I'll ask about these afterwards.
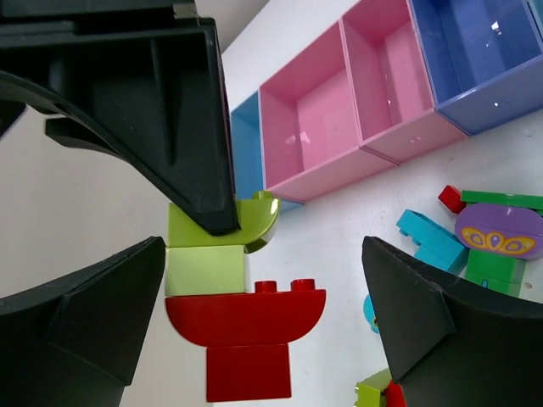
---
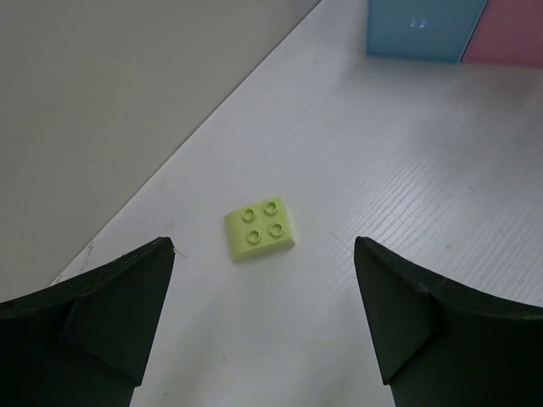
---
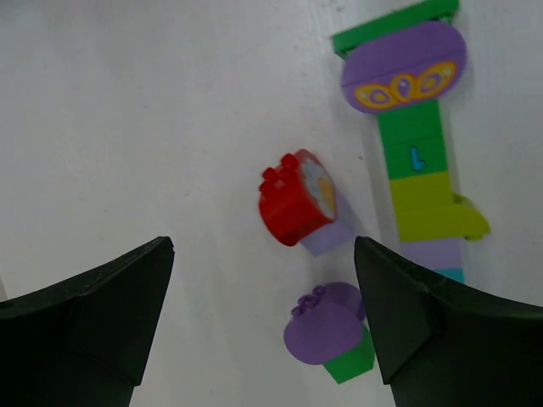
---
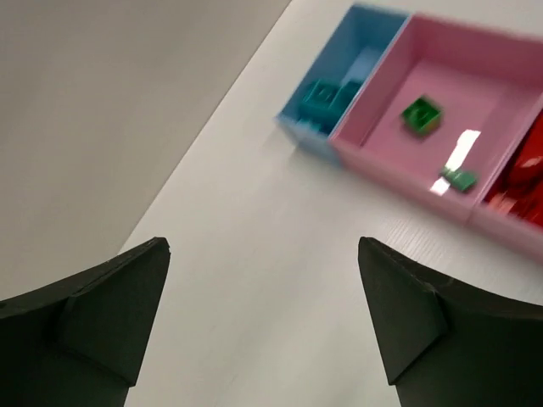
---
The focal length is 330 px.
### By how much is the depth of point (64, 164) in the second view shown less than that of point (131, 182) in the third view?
9.5 cm

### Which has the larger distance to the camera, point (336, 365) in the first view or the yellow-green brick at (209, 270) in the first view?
point (336, 365) in the first view

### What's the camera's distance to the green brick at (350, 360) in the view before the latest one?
approx. 22.8 cm

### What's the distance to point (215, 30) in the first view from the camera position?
approx. 13.1 cm

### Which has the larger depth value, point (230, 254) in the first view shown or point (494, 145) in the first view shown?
point (494, 145) in the first view shown

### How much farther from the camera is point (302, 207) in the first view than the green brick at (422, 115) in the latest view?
10.3 cm

